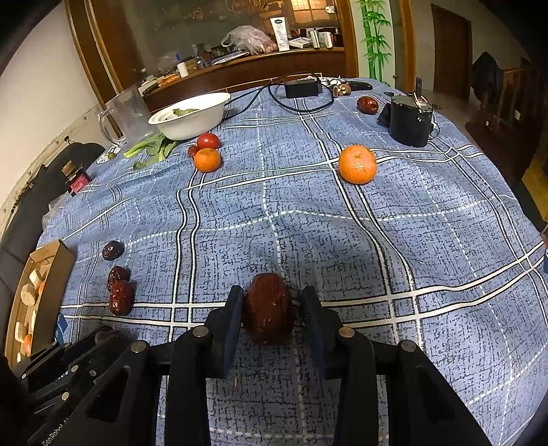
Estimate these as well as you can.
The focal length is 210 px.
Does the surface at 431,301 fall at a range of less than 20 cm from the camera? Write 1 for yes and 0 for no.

1

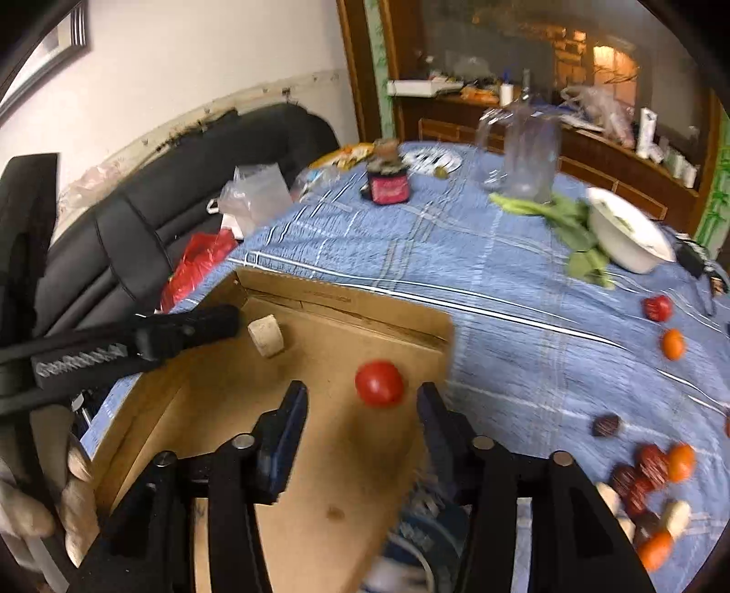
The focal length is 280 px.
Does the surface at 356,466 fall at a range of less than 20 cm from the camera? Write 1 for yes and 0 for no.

1

